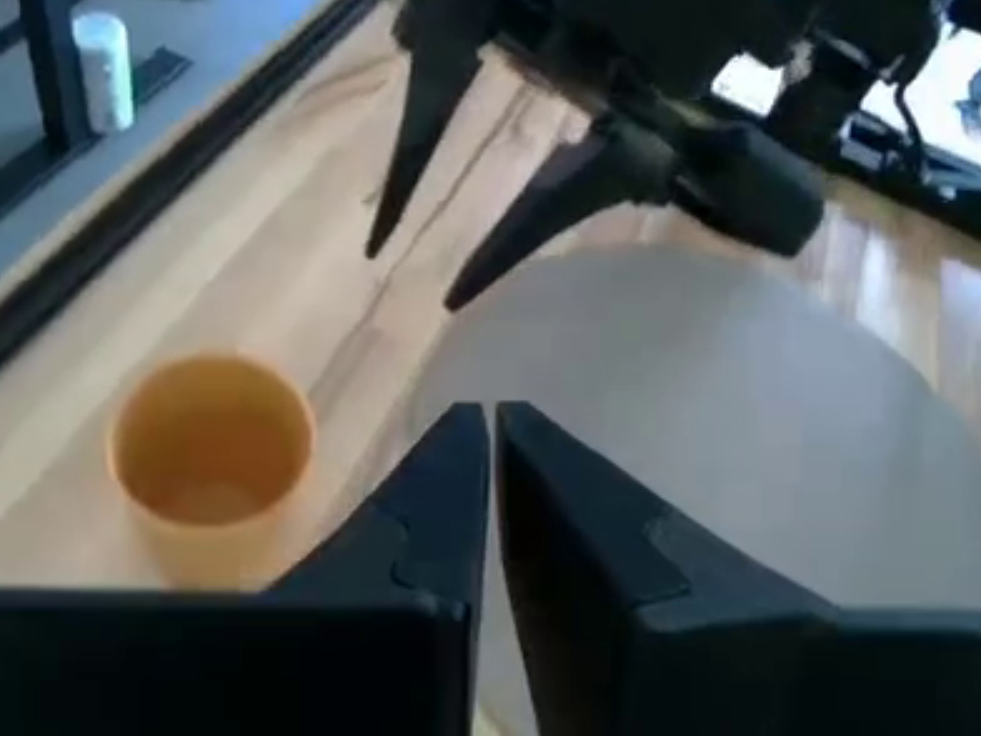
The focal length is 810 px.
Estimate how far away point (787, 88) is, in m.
0.656
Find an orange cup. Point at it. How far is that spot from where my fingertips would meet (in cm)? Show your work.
Where the fingertips would meet: pixel (482, 441), depth ≈ 11.0 cm
Orange cup: pixel (213, 426), depth ≈ 35.9 cm
Forward = object depth − fingertip depth = 35.9 − 11.0 = 24.9 cm
Right of the fingertips ≈ -9.6 cm
Down from the fingertips ≈ 3.7 cm
Distance = √(forward² + right² + down²) = √(24.9² + (-9.6)² + 3.7²) = 26.9 cm
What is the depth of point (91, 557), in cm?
37.2
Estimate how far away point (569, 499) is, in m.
0.075
